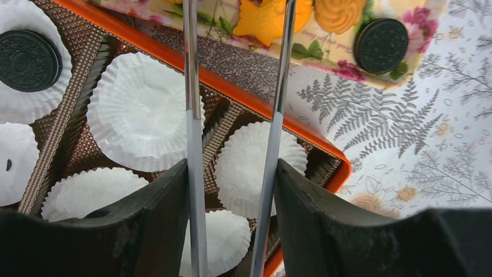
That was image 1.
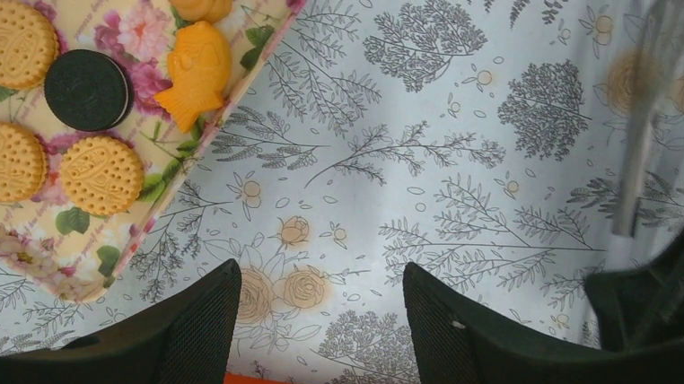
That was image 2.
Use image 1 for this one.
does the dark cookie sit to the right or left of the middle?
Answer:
right
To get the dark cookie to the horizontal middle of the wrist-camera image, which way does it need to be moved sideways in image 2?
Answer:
right
